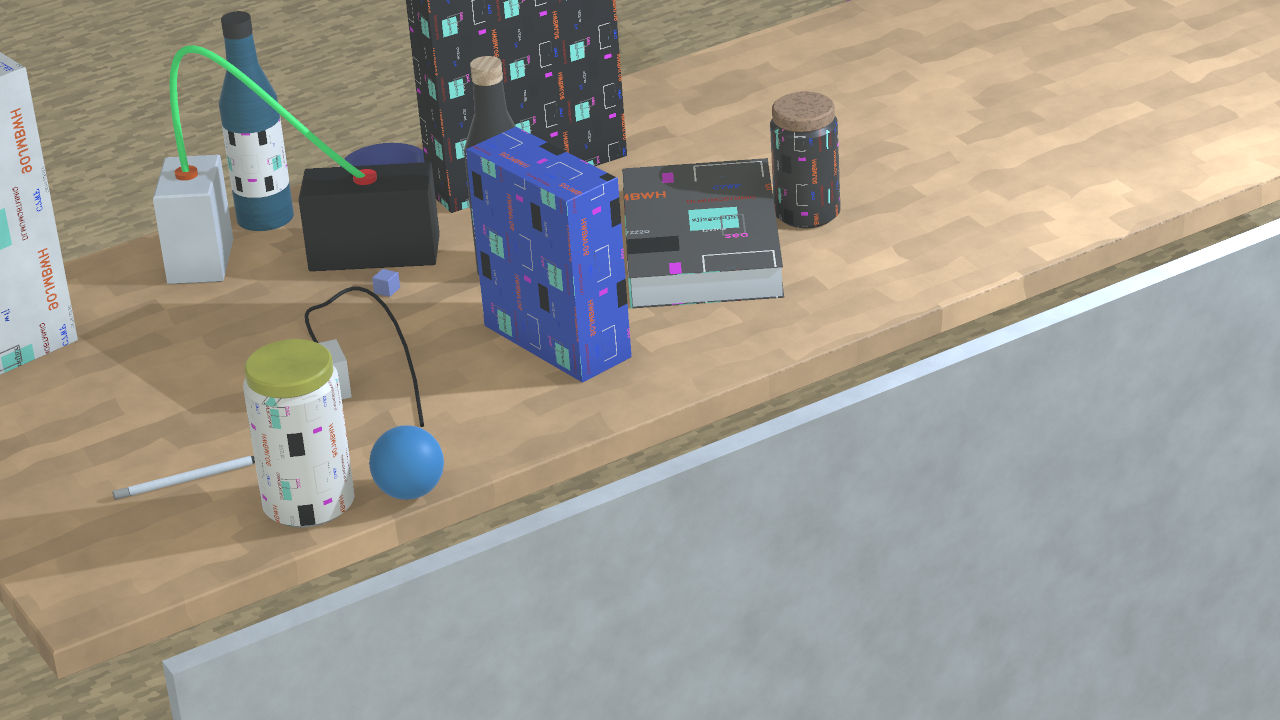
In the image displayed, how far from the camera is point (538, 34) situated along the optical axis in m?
3.15

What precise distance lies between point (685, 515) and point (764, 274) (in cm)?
61.3

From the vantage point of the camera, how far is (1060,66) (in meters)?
3.39

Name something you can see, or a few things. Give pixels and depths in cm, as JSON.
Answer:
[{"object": "jar", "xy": [805, 159], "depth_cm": 307.8}, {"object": "cube", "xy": [386, 282], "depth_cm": 305.6}]

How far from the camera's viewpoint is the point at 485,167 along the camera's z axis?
2887 mm

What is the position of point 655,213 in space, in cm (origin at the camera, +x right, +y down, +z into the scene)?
(1.6, -14.8, 310.1)

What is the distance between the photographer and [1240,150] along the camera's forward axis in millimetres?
3206

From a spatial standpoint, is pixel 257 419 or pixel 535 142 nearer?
pixel 257 419

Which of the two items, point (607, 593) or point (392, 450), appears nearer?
point (607, 593)

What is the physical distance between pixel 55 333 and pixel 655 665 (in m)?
0.83

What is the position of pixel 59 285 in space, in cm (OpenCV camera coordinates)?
(-56.5, -7.3, 299.2)

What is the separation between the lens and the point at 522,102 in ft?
10.44

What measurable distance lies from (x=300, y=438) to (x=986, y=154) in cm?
90.8

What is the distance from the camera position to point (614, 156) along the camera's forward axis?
10.737ft

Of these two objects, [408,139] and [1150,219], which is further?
[408,139]

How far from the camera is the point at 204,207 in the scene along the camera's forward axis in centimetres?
306.4

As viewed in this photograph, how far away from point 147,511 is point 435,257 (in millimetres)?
476

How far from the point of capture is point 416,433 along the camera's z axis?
273.6 centimetres
